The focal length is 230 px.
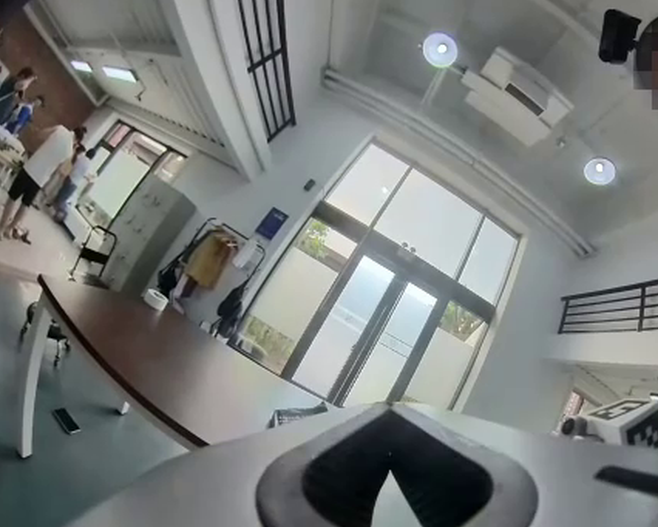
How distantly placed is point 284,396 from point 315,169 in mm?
3468

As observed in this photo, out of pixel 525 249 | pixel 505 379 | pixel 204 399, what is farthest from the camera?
pixel 525 249

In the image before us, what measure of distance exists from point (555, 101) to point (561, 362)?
409.4cm

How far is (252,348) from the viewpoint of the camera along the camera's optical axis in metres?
3.344

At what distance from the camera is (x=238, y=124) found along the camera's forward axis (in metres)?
2.780

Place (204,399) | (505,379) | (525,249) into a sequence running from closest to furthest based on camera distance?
(204,399) < (505,379) < (525,249)

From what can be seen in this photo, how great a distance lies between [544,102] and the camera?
1.979 metres

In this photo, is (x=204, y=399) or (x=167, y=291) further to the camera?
(x=167, y=291)

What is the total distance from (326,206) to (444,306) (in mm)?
2514

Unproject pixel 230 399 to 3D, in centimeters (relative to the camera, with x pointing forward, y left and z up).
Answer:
(71.2, 35.0, -44.5)

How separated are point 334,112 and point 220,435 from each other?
4864mm

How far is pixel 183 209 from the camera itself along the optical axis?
3.318 metres

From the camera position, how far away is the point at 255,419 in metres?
0.663

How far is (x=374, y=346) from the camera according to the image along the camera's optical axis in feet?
10.637

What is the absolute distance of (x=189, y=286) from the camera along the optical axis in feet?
9.900

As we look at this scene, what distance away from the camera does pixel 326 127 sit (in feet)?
13.062

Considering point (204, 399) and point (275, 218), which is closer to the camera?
point (204, 399)

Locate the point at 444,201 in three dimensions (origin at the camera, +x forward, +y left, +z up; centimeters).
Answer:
(389.8, -206.6, 119.0)

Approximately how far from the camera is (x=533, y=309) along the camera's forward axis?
2.954 m

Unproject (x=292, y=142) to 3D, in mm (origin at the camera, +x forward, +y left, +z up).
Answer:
(3882, 671, 2051)

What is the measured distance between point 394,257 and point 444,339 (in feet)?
5.080

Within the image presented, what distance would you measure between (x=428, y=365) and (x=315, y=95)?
5.186 m
